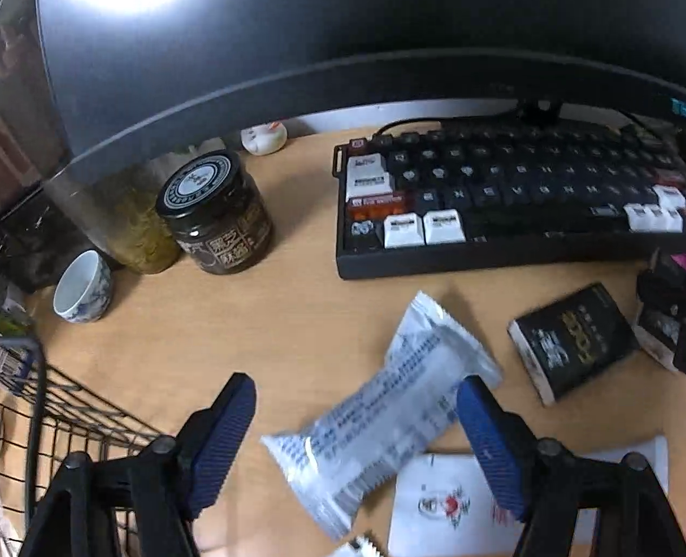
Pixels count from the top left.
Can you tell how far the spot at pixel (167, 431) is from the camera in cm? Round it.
17 cm.
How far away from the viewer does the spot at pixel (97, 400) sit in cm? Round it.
19 cm.
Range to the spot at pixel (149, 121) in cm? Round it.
10 cm.
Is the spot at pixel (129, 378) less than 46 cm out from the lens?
Yes.
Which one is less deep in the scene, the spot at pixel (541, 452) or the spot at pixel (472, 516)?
The spot at pixel (541, 452).
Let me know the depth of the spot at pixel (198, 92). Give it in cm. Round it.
9 cm.
